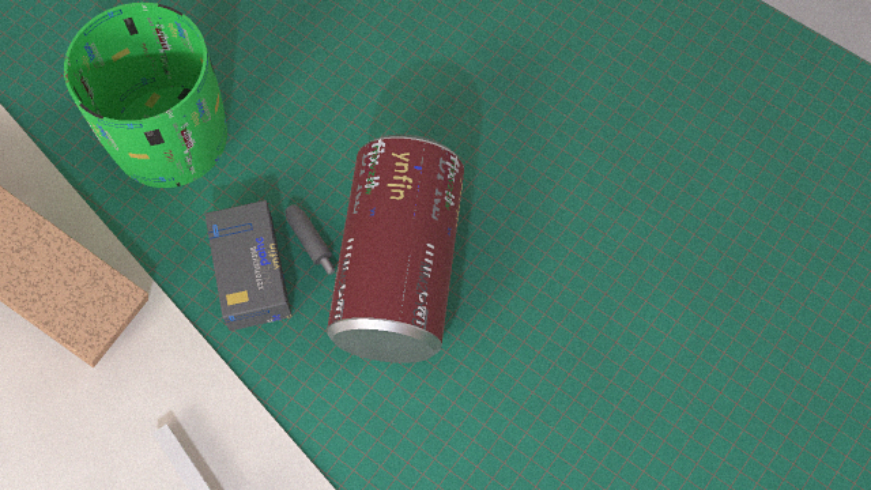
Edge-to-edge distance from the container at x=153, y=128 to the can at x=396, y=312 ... 9.0cm
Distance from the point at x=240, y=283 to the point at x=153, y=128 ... 10.3cm
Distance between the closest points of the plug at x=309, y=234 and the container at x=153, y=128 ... 5.9cm
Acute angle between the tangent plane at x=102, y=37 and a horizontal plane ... 90 deg
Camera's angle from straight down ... 23 deg
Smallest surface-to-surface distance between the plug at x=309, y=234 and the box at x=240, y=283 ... 0.9cm
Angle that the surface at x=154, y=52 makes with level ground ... 88 deg
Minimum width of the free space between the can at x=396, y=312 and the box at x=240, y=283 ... 2.8cm
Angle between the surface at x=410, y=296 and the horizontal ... 25 deg
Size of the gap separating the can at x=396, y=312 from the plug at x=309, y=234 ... 1.3cm
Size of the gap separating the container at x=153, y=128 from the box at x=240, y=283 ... 3.5cm
